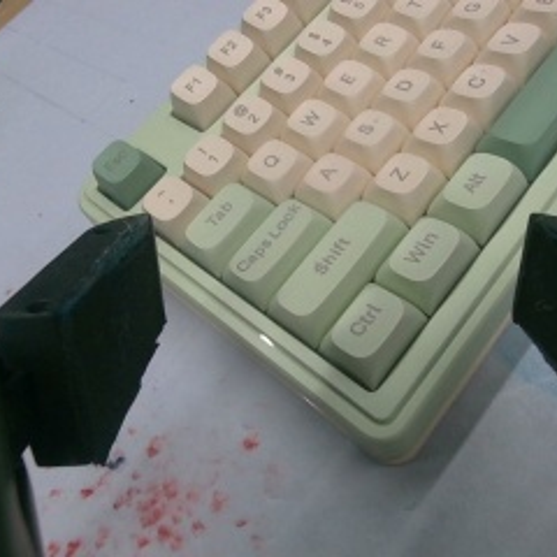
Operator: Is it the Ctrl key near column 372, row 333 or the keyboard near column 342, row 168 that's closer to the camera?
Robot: The Ctrl key
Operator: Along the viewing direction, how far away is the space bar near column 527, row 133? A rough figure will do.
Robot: 13 centimetres
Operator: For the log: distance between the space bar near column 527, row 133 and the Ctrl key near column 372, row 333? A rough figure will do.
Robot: 7 centimetres
